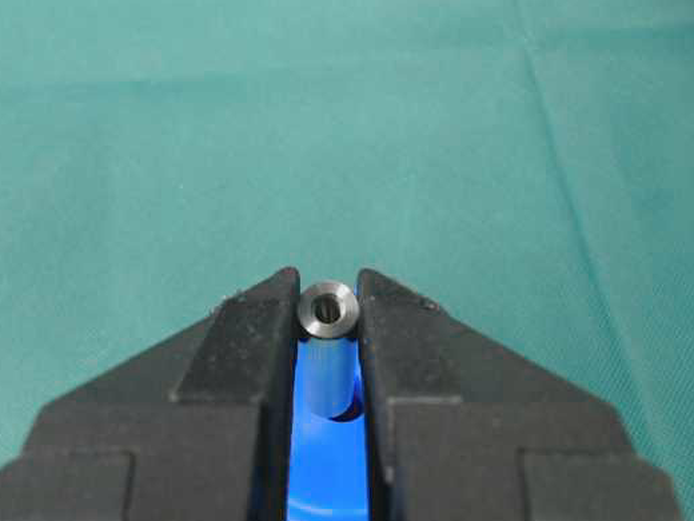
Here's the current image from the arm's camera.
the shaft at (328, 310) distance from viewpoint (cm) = 14.4
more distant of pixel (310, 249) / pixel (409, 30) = pixel (409, 30)
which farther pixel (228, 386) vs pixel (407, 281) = pixel (407, 281)
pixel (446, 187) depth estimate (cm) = 30.5
